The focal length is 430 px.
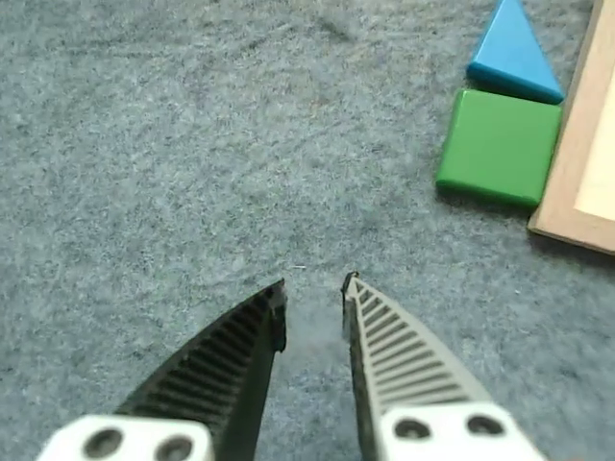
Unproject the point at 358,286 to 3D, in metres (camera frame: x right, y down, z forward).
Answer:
(0.016, 0.017, 0.130)

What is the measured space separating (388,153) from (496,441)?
0.114m

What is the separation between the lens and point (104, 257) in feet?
0.583

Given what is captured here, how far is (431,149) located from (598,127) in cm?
5.4

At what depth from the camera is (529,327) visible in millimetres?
153

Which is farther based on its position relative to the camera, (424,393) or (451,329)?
(451,329)

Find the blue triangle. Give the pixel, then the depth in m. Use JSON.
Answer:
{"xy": [514, 58], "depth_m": 0.152}

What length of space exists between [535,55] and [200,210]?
0.135 m

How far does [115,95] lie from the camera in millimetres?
185

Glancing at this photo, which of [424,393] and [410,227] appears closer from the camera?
[424,393]

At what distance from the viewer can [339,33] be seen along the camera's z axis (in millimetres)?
172

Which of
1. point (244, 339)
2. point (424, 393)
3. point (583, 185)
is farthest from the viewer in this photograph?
point (583, 185)

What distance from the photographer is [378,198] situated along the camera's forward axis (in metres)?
0.164

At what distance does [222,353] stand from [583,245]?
0.124 m

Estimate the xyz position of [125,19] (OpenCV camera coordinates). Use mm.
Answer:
(-78, -91, 188)

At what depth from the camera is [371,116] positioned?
0.549ft

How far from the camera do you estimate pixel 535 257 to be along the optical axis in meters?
0.155

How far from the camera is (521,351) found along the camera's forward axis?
15.3 cm
